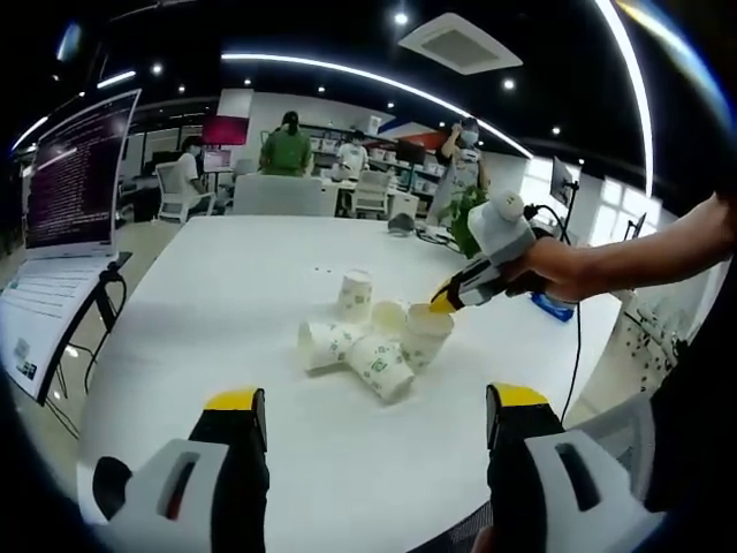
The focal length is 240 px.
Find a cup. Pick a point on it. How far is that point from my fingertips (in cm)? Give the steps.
Where the fingertips would meet: pixel (369, 370), depth ≈ 12.4 cm
Cup: pixel (374, 357), depth ≈ 31.5 cm
Ahead = object depth - fingertip depth = 31.5 - 12.4 = 19.1 cm
Right of the fingertips ≈ 0.3 cm
Down from the fingertips ≈ 5.9 cm
Total distance = √(ahead² + right² + down²) = √(19.1² + 0.3² + 5.9²) = 20.0 cm
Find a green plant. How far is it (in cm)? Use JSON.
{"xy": [464, 201], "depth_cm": 82.6}
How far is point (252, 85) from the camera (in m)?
3.05
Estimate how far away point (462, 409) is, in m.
0.31
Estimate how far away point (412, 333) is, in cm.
33.4
